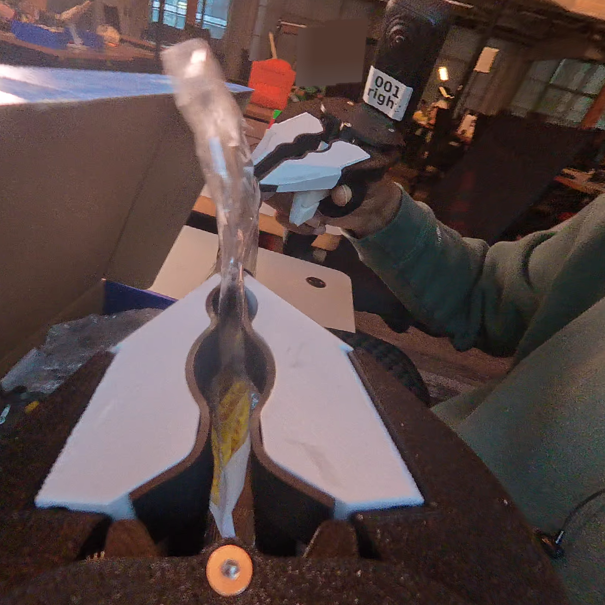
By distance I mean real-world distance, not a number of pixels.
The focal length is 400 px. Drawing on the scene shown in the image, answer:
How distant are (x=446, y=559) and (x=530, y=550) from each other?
0.043 ft

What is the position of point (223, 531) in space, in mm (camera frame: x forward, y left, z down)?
(187, 40, 113)

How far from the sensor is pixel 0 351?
27.0 cm

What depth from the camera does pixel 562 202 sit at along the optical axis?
14.262ft

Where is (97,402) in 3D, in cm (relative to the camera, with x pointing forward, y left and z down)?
(7.6, 4.3, 2.1)

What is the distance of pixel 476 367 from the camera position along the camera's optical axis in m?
2.031

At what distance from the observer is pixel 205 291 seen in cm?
11.7

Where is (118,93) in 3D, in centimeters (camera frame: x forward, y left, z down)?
(20.7, 10.1, -11.2)

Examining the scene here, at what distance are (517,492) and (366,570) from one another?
0.262m

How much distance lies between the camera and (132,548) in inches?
2.07

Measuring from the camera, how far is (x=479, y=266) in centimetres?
48.3

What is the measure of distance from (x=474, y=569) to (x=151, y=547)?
0.151 ft

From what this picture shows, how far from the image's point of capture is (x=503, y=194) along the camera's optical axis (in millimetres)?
1218

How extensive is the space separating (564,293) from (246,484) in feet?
0.984

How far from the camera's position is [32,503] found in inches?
2.21

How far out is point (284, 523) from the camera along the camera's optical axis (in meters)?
0.073
